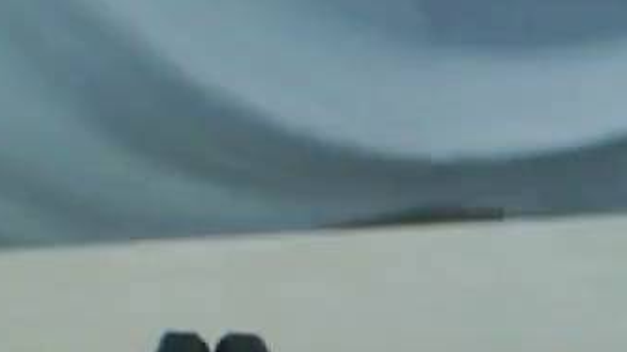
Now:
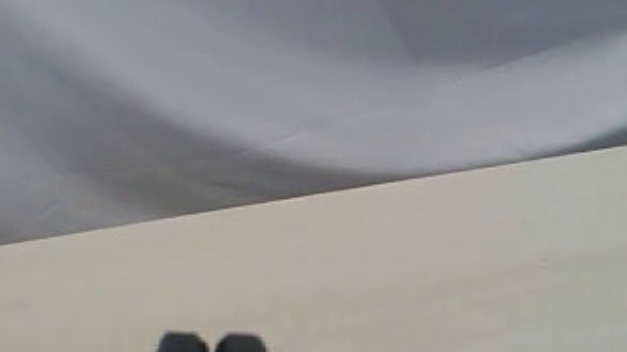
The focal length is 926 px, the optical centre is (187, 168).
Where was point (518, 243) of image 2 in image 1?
[515, 315]
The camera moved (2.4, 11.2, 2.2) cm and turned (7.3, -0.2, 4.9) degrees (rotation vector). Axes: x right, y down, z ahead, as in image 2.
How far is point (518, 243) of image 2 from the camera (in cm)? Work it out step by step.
Same point in image 1: (515, 315)
Lens distortion: small
Without the rotation = (515, 315) rotated by (-7.3, 0.2, -4.9) degrees = (544, 409)
Parallax in y = 409 - 243 = 166 px
Pixels from centre = 409 - 168 = 241 px
Depth = (focal length * move down - pixels from centre * move ahead) / parallax = (926 * 11.2 - 241 * 2.2) / 166 = (10371.2 - 530.2) / 166 = 9841 / 166 = 59.3 cm
